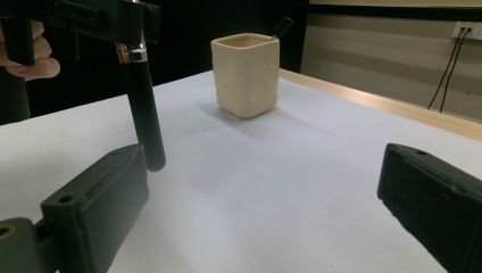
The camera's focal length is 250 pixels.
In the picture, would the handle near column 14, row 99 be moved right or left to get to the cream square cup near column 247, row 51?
right

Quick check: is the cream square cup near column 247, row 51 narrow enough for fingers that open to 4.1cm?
no

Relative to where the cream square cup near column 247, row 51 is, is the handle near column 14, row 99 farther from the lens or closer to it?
closer

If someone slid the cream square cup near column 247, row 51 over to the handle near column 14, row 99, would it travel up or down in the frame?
down

